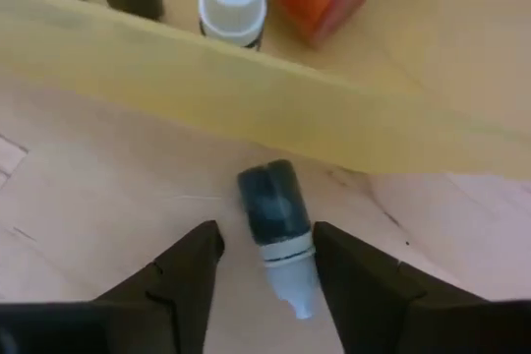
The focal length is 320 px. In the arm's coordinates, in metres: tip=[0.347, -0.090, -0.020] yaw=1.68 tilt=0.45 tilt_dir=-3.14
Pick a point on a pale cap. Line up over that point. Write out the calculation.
Pale cap: at (291, 265)
Spot straight below the gripper: (264, 233)
Gap right in the picture ~ 0.006 m
Gap up in the picture ~ -0.008 m
Picture right, in the arm's axes = (cos(yaw), sin(yaw)) = (cos(1.68), sin(1.68)) = (-0.109, 0.994)
Picture up, in the arm's axes = (-sin(yaw), cos(yaw)) = (-0.994, -0.109)
Move = gap right * picture right + gap up * picture up = 0.006 * (-0.109, 0.994) + (-0.008) * (-0.994, -0.109) = (0.007, 0.007) m
New position = tip + move = (0.347, -0.090) + (0.007, 0.007) = (0.354, -0.083) m
Distance to move = sqrt(0.007**2 + 0.007**2) = 0.010 m
Lined up already (within 0.02 m)? 0.010 < 0.02, so yes
